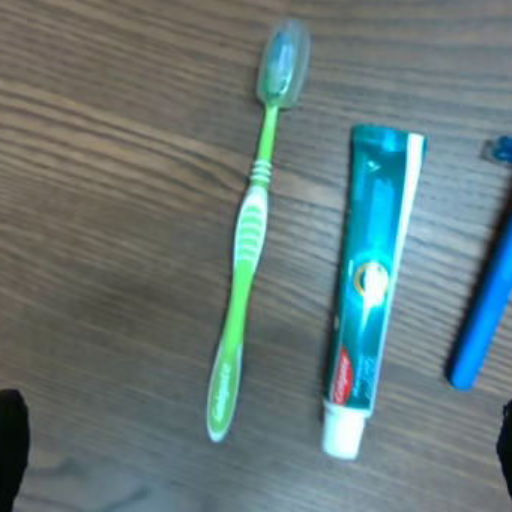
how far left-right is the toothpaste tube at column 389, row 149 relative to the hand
My estimate is 54 millimetres right.
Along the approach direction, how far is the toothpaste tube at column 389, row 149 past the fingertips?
Around 144 millimetres forward.
